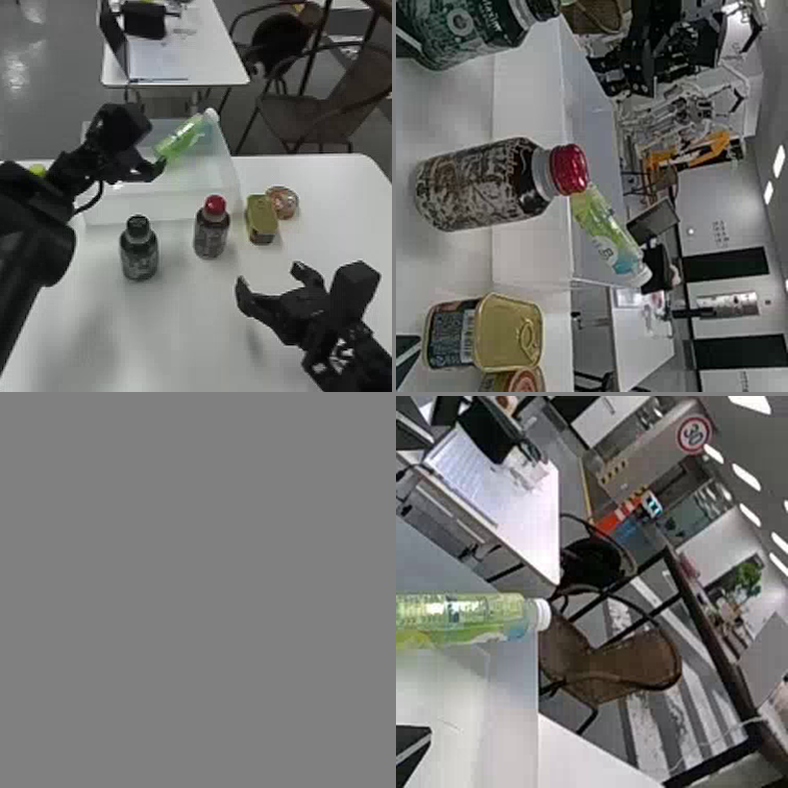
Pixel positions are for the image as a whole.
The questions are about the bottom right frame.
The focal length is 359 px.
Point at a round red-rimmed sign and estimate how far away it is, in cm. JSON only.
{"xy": [696, 434], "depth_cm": 443.9}
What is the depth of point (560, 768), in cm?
46.7
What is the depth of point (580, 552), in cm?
167.3
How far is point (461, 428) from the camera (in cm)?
120.1
